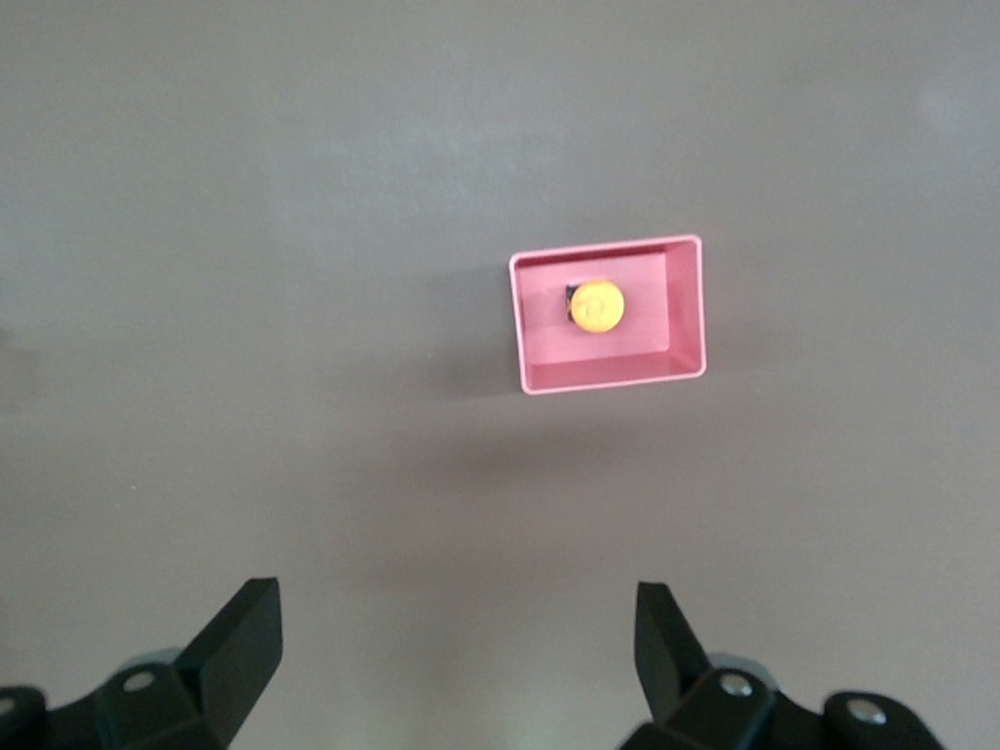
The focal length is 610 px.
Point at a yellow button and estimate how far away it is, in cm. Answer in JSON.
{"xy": [596, 303], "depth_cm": 44.5}
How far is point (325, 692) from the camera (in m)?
0.61
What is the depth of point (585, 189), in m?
0.51
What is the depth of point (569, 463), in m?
0.56
